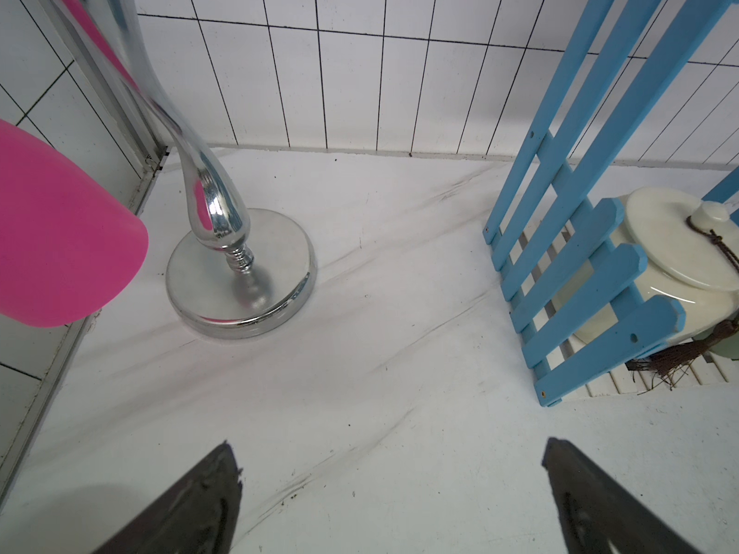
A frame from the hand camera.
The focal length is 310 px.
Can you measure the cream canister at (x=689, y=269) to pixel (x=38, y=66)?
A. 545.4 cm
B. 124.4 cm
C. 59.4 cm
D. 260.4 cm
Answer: C. 59.4 cm
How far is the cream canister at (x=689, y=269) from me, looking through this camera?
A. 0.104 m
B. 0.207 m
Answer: B. 0.207 m
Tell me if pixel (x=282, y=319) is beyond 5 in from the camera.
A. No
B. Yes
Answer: B. Yes
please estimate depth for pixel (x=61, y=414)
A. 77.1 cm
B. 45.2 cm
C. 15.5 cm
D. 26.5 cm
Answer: D. 26.5 cm
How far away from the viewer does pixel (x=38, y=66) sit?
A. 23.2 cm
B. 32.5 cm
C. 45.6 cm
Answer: B. 32.5 cm
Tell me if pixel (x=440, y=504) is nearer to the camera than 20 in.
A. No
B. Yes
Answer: B. Yes
